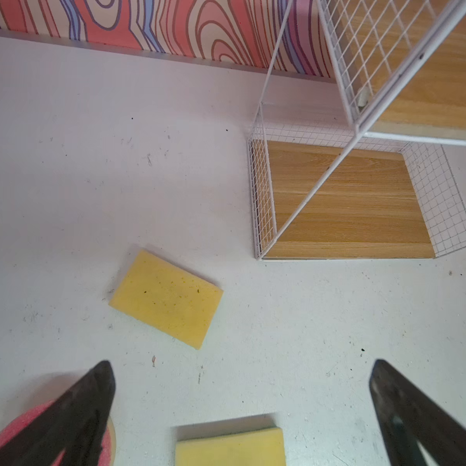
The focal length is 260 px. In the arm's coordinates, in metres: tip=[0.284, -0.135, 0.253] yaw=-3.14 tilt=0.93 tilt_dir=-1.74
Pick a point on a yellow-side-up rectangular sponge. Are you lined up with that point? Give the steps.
Yellow-side-up rectangular sponge: pixel (229, 446)
Where the gripper would land if lowered vertically: (194, 364)
Gap right in the picture ≈ 0.040 m
Gap up in the picture ≈ -0.070 m
Picture right, in the arm's axes = (cos(yaw), sin(yaw)) = (cos(-3.14), sin(-3.14)) = (-1.000, -0.002)
Picture up, in the arm's axes = (-sin(yaw), cos(yaw)) = (0.002, -1.000)
Move = gap right × picture right + gap up × picture up = 0.040 × (-1.000, -0.002) + (-0.070) × (0.002, -1.000) = (-0.040, 0.070) m
New position = tip + move = (0.284, -0.135) + (-0.040, 0.070) = (0.244, -0.065) m
Distance to move = √((-0.040)² + 0.070²) = 0.081 m
Lined up (within 0.02 m)? 0.081 ≥ 0.02, so no
